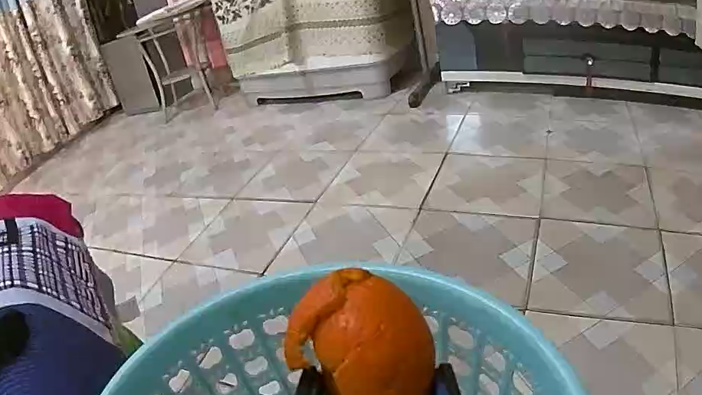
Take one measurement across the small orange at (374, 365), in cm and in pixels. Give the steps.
Physical span ≈ 2.8 cm
Opposite edges: (327, 394), (431, 333)
Apparent span = sqrt((431 - 327)^2 + (394 - 333)^2) = 121 px
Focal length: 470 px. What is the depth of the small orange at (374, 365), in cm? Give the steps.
Depth = focal length * physical span / apparent span = 470 * 2.8 / 121 = 10.9 cm
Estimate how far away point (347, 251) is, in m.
1.092
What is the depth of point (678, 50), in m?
1.311
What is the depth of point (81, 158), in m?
2.119
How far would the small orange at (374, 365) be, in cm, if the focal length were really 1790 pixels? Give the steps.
Depth = focal length * physical span / apparent span = 1790 * 2.8 / 121 = 41.4 cm
